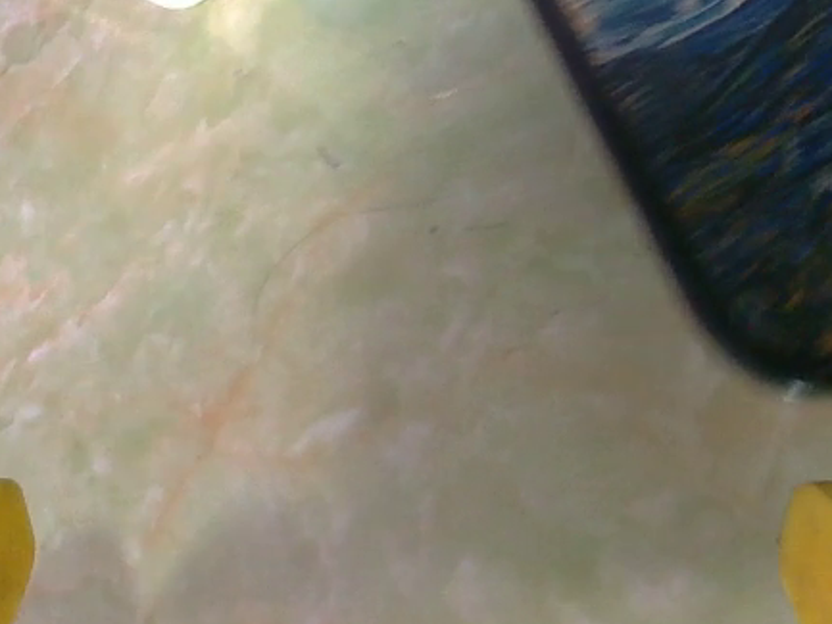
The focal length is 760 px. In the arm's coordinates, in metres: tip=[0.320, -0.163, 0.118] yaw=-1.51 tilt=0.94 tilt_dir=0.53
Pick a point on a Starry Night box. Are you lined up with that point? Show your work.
Starry Night box: at (779, 104)
Going straight down, the gripper lands at: (635, 473)
Offset right in the picture ≈ 0.047 m
Offset up in the picture ≈ 0.046 m
Picture right, in the arm's axes = (cos(yaw), sin(yaw)) = (cos(-1.51), sin(-1.51)) = (0.061, -0.998)
Picture up, in the arm's axes = (-sin(yaw), cos(yaw)) = (0.998, 0.061)
Move = offset right × picture right + offset up × picture up = 0.047 × (0.061, -0.998) + 0.046 × (0.998, 0.061) = (0.049, -0.044) m
Target = tip + move = (0.320, -0.163) + (0.049, -0.044) = (0.369, -0.207) m
Length of the move = √(0.049² + (-0.044)²) = 0.066 m
Lined up (within 0.02 m)? 0.066 ≥ 0.02, so no
